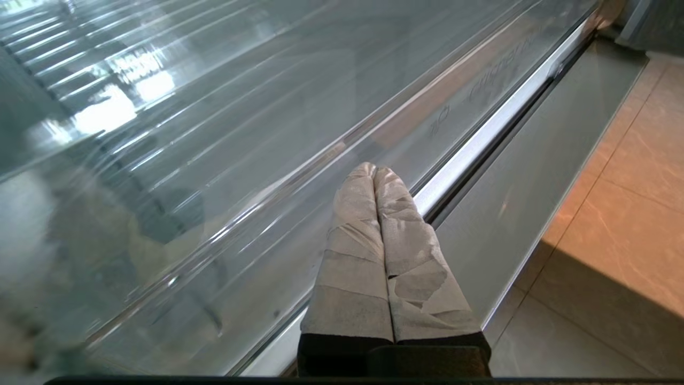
How far is the spot at pixel x=670, y=168 from me, looking through this camera? A rough figure will do.
approx. 118 cm
Of the spot at pixel x=598, y=170 and the spot at pixel x=652, y=248, which is a longer way from the camera?
the spot at pixel x=598, y=170
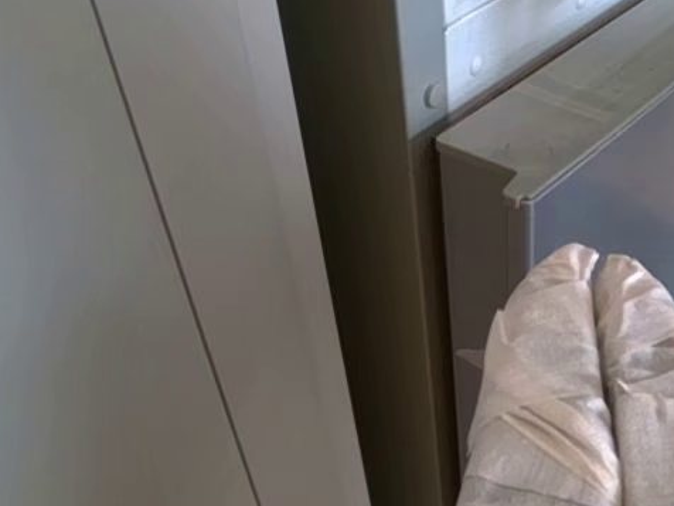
How far is the spot at pixel x=520, y=125 from me, looking through this camera? A rough figure will do.
approx. 38 cm
Of the spot at pixel x=467, y=81 and the spot at pixel x=164, y=82, which is a longer way from the camera?
the spot at pixel x=467, y=81
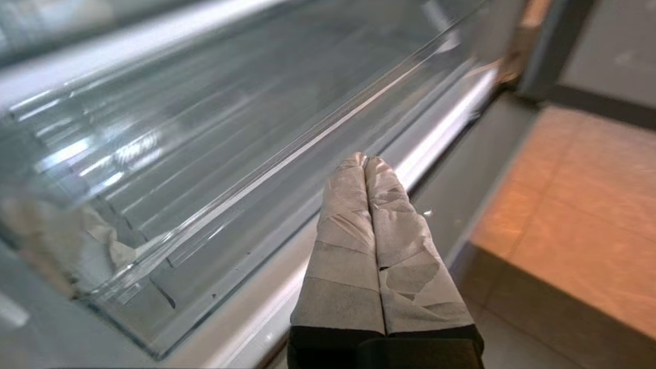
How far is the spot at pixel x=571, y=193 from me, looking through this camera? A rough figure will do.
approx. 130 cm
Of the spot at pixel x=621, y=262 and the spot at pixel x=645, y=340, which is a longer way from the camera?
the spot at pixel x=621, y=262
